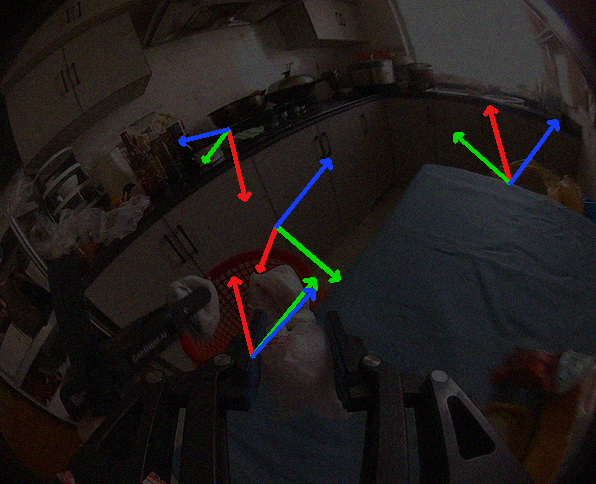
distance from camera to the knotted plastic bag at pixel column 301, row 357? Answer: 9.0 centimetres.
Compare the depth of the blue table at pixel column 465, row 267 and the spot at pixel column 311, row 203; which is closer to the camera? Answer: The blue table at pixel column 465, row 267.
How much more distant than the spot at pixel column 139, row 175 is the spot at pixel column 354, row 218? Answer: 75.6 centimetres.
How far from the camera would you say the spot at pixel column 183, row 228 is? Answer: 70.3 centimetres.
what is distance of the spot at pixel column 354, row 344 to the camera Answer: 9.0 centimetres.
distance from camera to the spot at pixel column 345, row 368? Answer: 7.5 centimetres.
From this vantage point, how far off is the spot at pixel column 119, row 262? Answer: 57.6 centimetres.
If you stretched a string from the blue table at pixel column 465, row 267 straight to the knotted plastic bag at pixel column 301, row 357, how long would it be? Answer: 25.2 centimetres.
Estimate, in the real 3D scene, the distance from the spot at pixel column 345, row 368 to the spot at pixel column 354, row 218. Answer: 141.5 centimetres.
